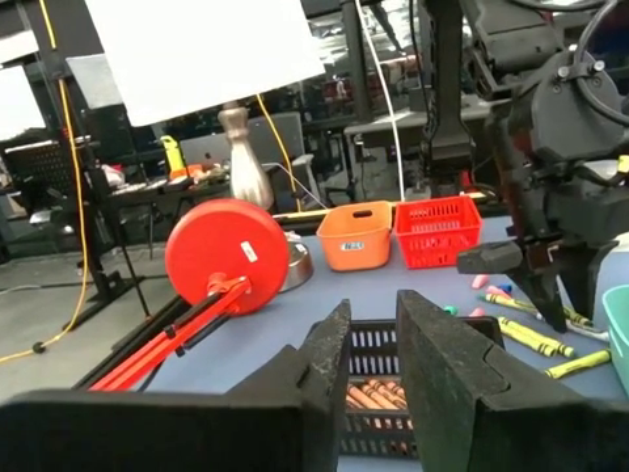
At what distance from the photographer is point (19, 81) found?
286.4 cm

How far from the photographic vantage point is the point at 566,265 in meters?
0.40

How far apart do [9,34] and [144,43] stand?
3.55 metres

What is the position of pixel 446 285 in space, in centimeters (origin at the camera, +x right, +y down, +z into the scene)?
(16.1, 6.0, 51.3)

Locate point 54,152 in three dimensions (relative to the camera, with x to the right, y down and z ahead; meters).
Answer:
(-1.258, -0.402, 2.078)

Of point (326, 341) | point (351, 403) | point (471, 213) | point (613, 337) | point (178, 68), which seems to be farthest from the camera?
point (471, 213)

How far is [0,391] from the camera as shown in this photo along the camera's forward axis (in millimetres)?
2024

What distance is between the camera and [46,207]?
2219mm

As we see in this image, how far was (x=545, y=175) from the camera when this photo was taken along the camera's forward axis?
1.165ft

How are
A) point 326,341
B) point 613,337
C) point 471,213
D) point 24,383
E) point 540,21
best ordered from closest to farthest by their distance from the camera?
point 326,341
point 613,337
point 540,21
point 471,213
point 24,383

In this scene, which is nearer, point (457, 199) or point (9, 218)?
point (457, 199)

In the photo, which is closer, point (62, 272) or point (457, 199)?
point (457, 199)

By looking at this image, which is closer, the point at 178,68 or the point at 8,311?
the point at 178,68

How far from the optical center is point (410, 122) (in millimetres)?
1076

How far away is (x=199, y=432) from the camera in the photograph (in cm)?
3.6

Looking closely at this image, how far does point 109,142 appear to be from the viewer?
2.47 metres

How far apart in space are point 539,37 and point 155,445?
1.444 feet

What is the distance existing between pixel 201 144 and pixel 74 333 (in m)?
1.33

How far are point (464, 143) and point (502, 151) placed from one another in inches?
11.88

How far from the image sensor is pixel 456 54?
604 mm

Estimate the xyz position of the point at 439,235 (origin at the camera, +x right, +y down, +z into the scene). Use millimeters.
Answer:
(161, -1, 543)

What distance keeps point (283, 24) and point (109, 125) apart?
228.9 centimetres

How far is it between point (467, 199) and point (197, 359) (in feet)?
1.45
